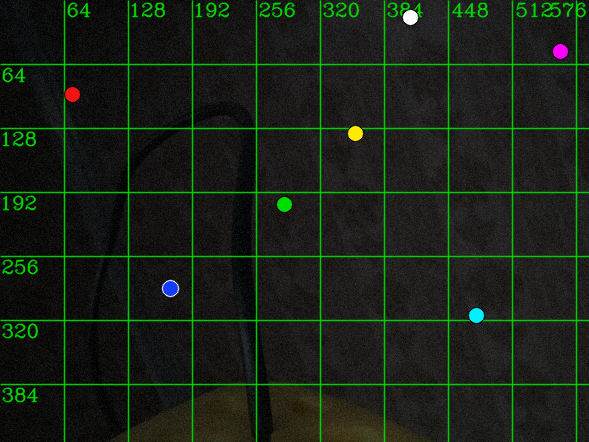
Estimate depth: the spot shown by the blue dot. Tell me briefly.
Roughly 942 mm.
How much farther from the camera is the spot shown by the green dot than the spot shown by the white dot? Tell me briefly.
171 mm behind.
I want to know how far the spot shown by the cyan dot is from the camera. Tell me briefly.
It's roughly 657 mm from the lens.
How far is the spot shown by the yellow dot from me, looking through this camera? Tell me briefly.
Its depth is about 657 mm.
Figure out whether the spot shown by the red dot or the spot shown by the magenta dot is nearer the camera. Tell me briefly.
The spot shown by the magenta dot.
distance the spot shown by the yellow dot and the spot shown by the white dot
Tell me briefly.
roughly 150 mm
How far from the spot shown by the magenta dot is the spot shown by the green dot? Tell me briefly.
approx 386 mm
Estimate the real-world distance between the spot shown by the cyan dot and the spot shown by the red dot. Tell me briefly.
Roughly 753 mm.
